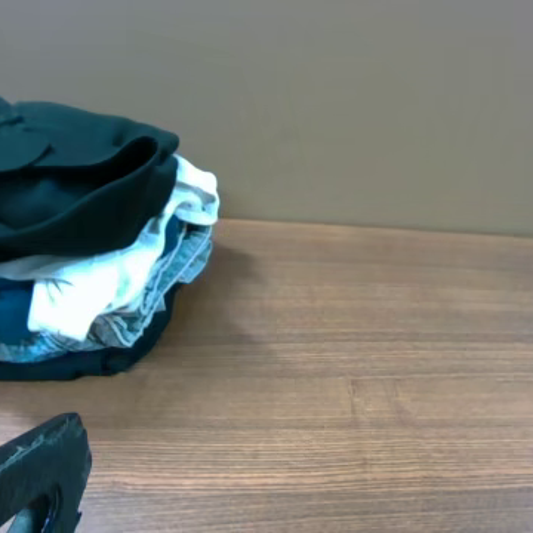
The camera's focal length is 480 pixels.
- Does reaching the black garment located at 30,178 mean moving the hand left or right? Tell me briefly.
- Left.
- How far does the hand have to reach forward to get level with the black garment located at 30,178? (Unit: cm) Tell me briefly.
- Around 22.4 centimeters forward.
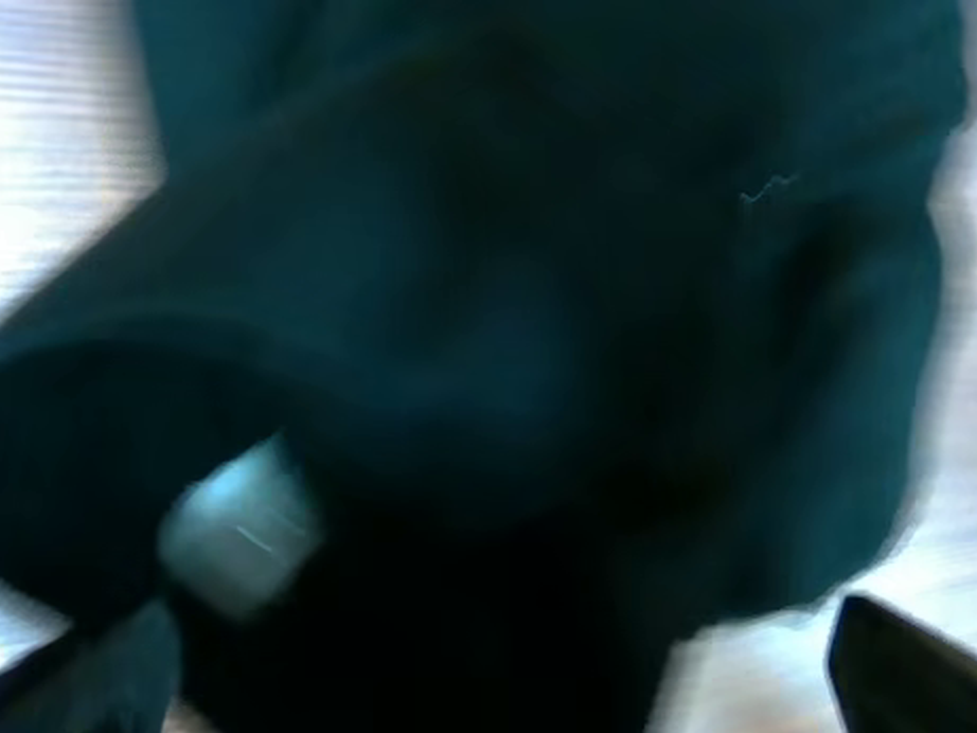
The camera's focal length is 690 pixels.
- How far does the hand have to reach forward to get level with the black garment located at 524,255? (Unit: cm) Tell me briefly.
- Around 11.5 centimeters forward.
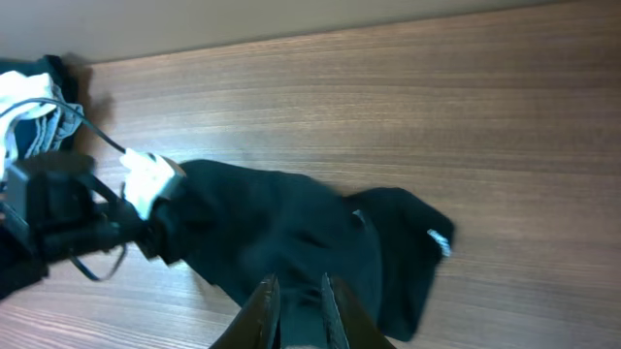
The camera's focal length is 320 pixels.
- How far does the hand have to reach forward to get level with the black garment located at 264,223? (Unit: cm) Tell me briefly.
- Around 31.5 centimeters forward.
